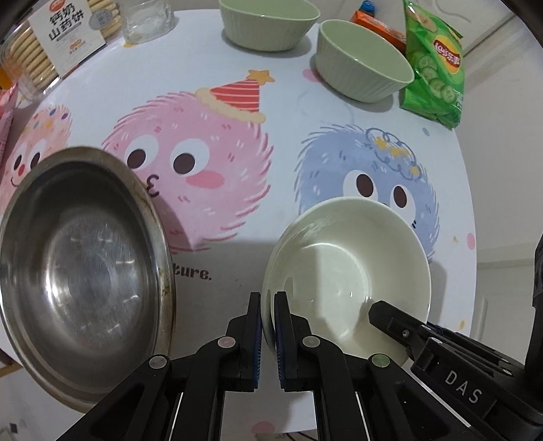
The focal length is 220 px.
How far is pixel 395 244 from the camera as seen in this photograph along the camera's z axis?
13.7 centimetres

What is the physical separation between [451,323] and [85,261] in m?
0.403

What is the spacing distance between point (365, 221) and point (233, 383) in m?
0.124

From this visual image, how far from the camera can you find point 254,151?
18.5 centimetres

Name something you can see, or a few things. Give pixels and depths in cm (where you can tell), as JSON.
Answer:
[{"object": "biscuit box", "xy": [61, 33]}, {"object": "clear glass", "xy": [148, 11]}, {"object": "orange box", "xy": [376, 24]}, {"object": "cream bowl", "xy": [348, 273], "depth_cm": 16.4}, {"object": "steel bowl", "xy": [82, 273], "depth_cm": 13.3}, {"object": "green crisp bag", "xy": [437, 64]}]

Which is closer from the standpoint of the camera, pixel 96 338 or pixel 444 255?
pixel 96 338

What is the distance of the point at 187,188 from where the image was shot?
16.9cm

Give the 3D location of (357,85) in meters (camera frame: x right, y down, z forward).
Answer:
(0.089, -0.143, 0.190)

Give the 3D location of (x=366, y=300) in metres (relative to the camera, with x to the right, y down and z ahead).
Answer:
(0.076, 0.062, 0.159)

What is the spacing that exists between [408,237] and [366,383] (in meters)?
0.102

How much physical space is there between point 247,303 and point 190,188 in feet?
0.328

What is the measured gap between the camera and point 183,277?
0.154 m

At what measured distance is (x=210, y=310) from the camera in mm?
153

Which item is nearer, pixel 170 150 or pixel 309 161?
pixel 170 150

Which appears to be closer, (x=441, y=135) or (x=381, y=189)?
(x=381, y=189)

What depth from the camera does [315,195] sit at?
187mm

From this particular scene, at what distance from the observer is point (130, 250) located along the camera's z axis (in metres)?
0.146

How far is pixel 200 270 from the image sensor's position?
0.518ft
